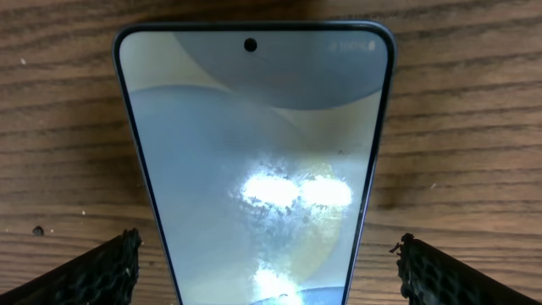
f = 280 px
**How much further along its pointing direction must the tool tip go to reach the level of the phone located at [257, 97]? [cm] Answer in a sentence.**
Along the gripper's pointing direction, the phone lies ahead of the fingertips by 0.7 cm.

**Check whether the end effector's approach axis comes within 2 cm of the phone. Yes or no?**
no

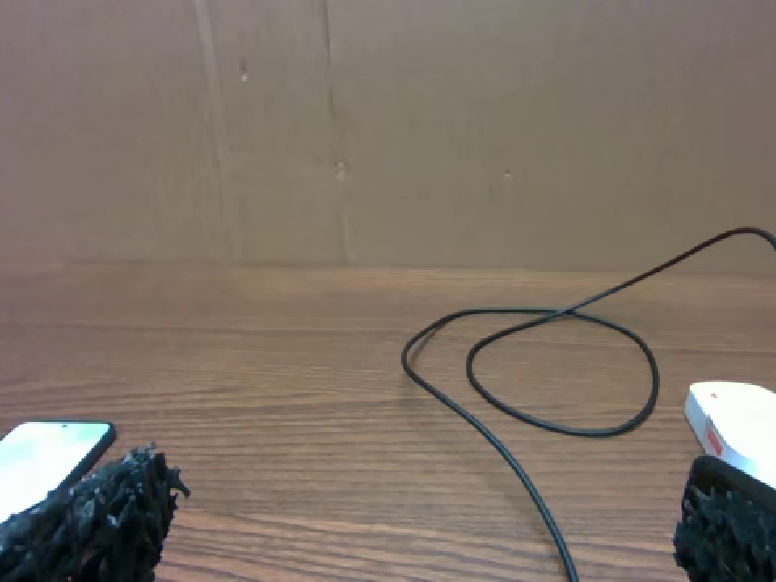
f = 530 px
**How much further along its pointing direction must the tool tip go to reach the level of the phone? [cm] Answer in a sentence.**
Along the gripper's pointing direction, the phone lies ahead of the fingertips by 19.9 cm.

